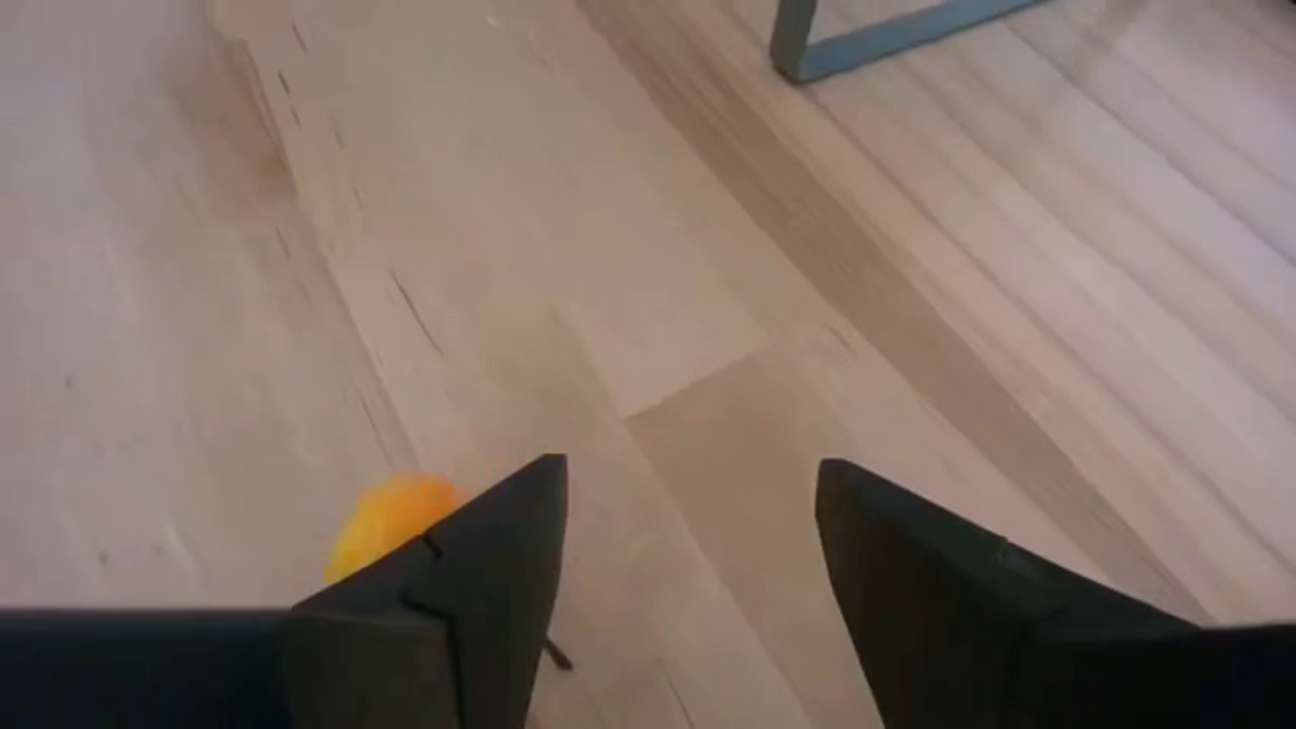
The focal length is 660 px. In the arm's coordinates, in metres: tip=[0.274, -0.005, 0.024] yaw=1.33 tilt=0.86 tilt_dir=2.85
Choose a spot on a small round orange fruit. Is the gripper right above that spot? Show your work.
Small round orange fruit: pixel (408, 503)
Spot straight below the gripper: (681, 543)
Offset right in the image: about -0.052 m
Offset up in the image: about -0.001 m
Image right, in the arm's axes = (cos(yaw), sin(yaw)) = (cos(1.33), sin(1.33)) = (0.238, 0.971)
Image up, in the arm's axes = (-sin(yaw), cos(yaw)) = (-0.971, 0.238)
Move = offset right * image right + offset up * image up = -0.052 * (0.238, 0.971) + (-0.001) * (-0.971, 0.238) = (-0.011, -0.051) m
Goal = tip + move = (0.274, -0.005) + (-0.011, -0.051) = (0.263, -0.056) m
Distance to move = sqrt((-0.011)^2 + (-0.051)^2) = 0.052 m
Lined up (within 0.02 m)? 0.052 >= 0.02, so no
